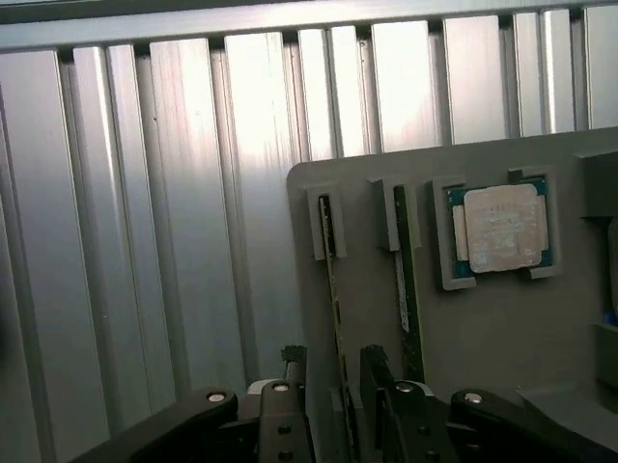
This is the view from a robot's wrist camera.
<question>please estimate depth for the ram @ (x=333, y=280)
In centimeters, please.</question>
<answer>Estimated at 19.0 centimeters.</answer>
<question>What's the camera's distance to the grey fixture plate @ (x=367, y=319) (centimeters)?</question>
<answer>That's 20.7 centimeters.</answer>
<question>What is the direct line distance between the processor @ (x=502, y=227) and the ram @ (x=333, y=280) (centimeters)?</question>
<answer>Looks like 9.1 centimeters.</answer>
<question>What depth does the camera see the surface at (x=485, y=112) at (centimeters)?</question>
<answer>About 21.0 centimeters.</answer>
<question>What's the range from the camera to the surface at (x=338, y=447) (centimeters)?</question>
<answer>Roughly 20.6 centimeters from the viewpoint.</answer>
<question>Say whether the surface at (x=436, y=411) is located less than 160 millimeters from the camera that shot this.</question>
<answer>yep</answer>
